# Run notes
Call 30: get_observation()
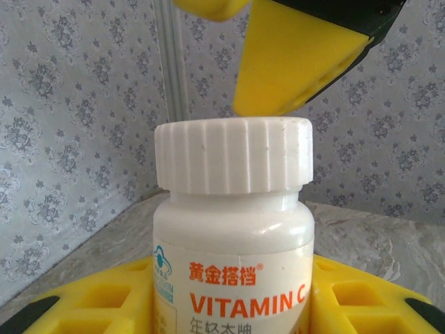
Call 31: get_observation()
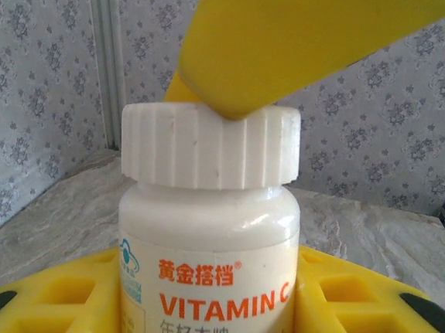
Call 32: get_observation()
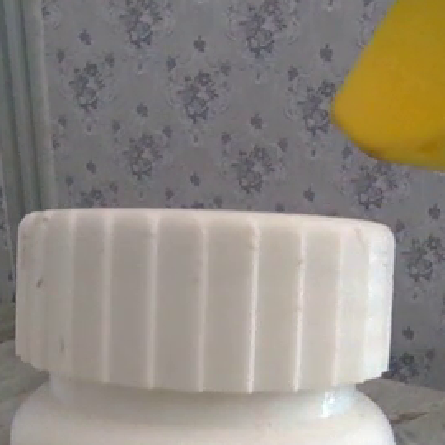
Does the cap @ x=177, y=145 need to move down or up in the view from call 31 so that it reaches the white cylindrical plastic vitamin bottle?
Down.
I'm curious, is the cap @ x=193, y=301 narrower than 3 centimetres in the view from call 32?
Yep.
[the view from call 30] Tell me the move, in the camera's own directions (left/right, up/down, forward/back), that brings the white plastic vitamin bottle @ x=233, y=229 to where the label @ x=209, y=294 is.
0.5 centimetres to the left / 1.4 centimetres down / 0.0 centimetres forward.
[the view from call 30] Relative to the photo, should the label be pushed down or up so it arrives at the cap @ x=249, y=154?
Up.
